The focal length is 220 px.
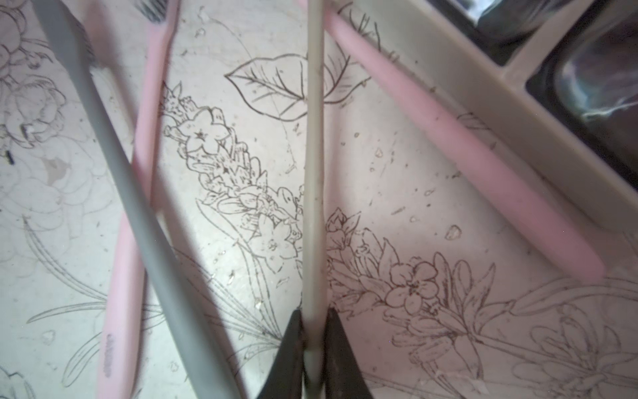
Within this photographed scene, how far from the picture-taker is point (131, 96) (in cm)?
10.0

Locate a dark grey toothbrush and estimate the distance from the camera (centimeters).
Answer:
(120, 166), 9.4 centimeters

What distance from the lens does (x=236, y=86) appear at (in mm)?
96

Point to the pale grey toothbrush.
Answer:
[315, 155]

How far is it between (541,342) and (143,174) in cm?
18.0

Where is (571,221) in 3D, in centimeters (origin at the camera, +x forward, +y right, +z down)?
(8.8, 10.2, 1.0)

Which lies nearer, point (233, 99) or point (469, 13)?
point (469, 13)

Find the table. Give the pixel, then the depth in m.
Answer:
(380, 173), 0.094 m

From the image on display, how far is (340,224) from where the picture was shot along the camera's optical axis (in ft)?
0.31

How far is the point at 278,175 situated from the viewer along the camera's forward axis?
0.317ft

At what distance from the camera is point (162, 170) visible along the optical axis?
0.328 feet

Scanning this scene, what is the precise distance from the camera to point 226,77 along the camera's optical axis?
96 mm

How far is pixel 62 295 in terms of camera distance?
0.11 m

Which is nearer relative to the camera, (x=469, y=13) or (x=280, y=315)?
(x=469, y=13)

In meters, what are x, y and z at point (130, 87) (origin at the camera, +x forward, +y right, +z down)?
(0.099, -0.081, -0.045)

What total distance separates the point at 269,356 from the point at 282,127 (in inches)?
3.74

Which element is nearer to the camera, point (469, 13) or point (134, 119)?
point (469, 13)

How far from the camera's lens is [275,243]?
98 mm

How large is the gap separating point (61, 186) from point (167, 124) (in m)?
0.06

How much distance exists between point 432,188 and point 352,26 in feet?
0.23
